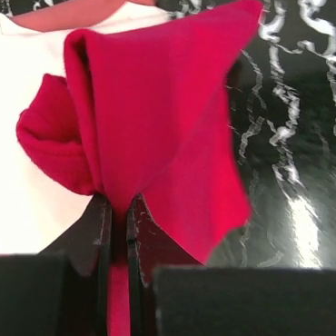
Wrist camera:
Distance of the spot at pixel (322, 13) from the lens?

The spot at pixel (322, 13) sits about 339 millimetres away.

In the actual world, the spot at pixel (269, 270) is how far from the spot at pixel (147, 154)?

Best guess: 86 millimetres.

is the camera less than 600 millimetres away from the spot at pixel (324, 245)
Reply YES or NO.

YES.

What's the z-distance of the spot at pixel (259, 30) from the camera?

Roughly 345 millimetres from the viewpoint.

At what distance from the camera does the spot at pixel (269, 270) appear?

36 millimetres or so.

what is distance of the spot at pixel (47, 38) to the camera

Maybe 337 millimetres.

